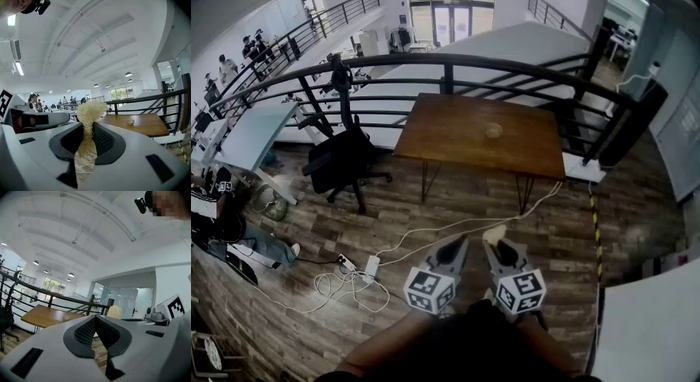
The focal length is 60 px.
[INFO] range to the scrubber at [90, 112]: 0.1 metres
[INFO] the bowl at [130, 121] distance from viewpoint: 0.7 metres
[INFO] more remote of the surface at [108, 46] and the surface at [91, 138]: the surface at [108, 46]
[INFO] the surface at [85, 62] distance from lens: 3.7 metres
[INFO] measured depth of the surface at [77, 62]: 3.5 metres
[INFO] point-to-point distance the scrubber at [90, 112]–the bowl at [130, 121]: 0.9 metres
